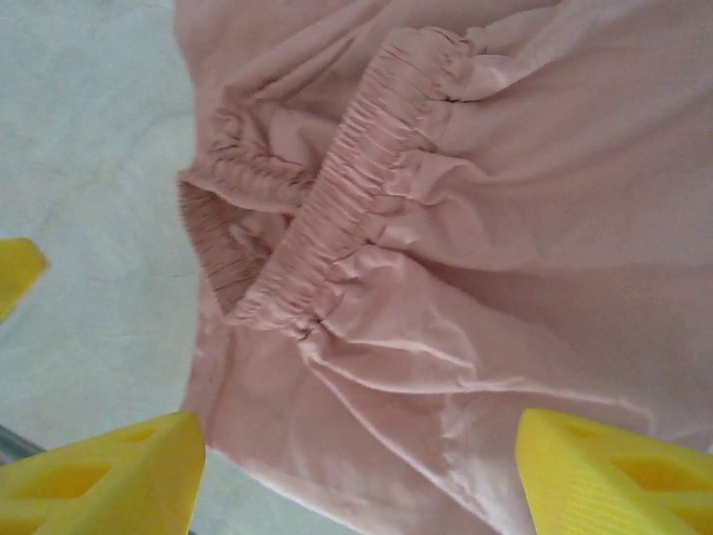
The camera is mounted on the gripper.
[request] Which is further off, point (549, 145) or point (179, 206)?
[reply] Point (179, 206).
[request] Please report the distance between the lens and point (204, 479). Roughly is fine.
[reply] About 37 centimeters.
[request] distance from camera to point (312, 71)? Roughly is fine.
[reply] About 23 centimeters.
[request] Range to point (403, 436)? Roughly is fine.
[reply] About 22 centimeters.
